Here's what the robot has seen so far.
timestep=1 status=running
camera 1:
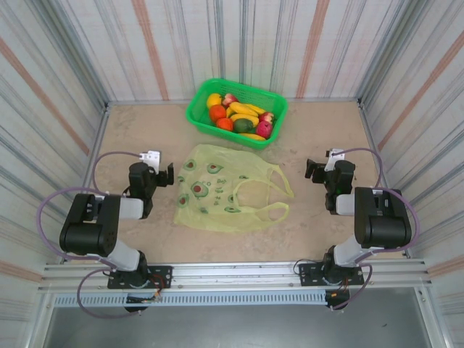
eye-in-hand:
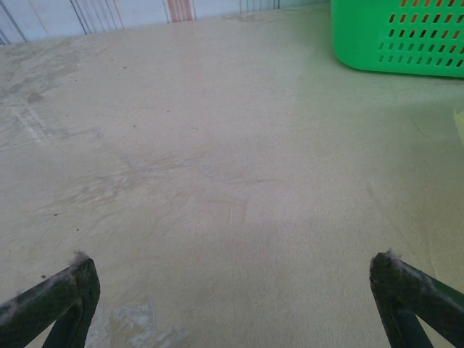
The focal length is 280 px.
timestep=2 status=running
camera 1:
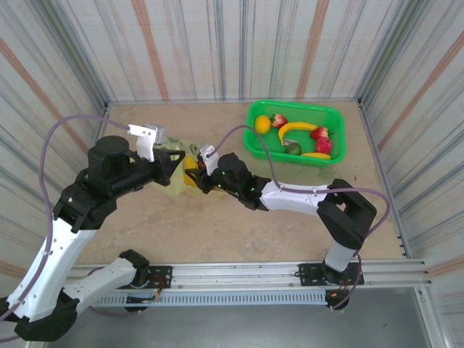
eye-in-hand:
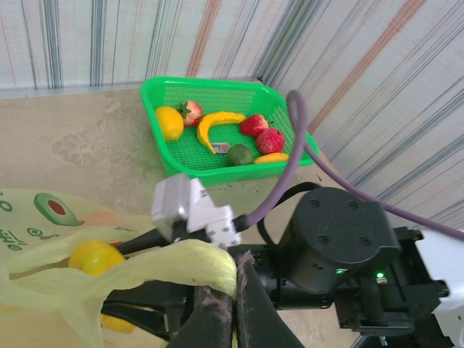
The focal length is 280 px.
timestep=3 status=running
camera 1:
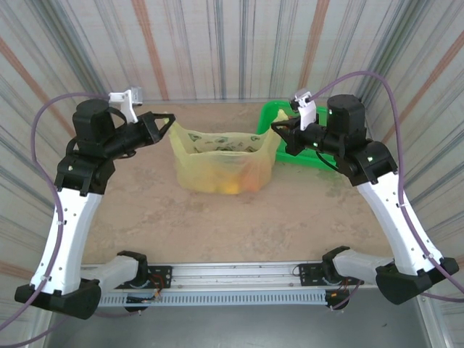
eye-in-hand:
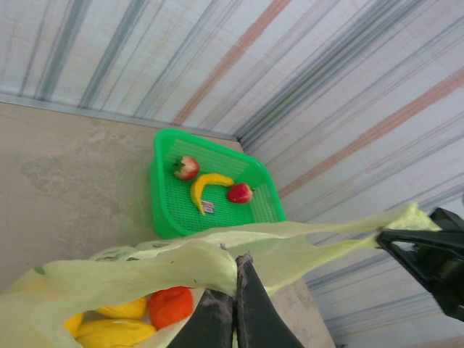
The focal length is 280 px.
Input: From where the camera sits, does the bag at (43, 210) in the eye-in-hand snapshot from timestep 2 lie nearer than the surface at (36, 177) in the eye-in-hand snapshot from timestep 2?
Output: yes
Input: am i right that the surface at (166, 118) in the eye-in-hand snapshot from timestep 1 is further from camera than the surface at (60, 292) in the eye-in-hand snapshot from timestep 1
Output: yes
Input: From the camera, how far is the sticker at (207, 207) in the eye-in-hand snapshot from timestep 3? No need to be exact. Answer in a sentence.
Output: From the look of it, the sticker at (207, 207) in the eye-in-hand snapshot from timestep 3 is 711 mm from the camera.
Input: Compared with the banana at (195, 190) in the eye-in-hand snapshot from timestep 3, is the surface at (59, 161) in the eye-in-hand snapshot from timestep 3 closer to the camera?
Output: yes
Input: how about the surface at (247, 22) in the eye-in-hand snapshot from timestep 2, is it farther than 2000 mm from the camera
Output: no
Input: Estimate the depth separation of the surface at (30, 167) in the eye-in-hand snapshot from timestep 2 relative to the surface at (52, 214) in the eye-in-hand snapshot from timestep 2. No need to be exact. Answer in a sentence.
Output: The extra depth of the surface at (30, 167) in the eye-in-hand snapshot from timestep 2 over the surface at (52, 214) in the eye-in-hand snapshot from timestep 2 is 135 mm.
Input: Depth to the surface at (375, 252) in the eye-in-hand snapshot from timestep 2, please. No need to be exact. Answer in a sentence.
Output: From the lens, the surface at (375, 252) in the eye-in-hand snapshot from timestep 2 is about 170 mm away.
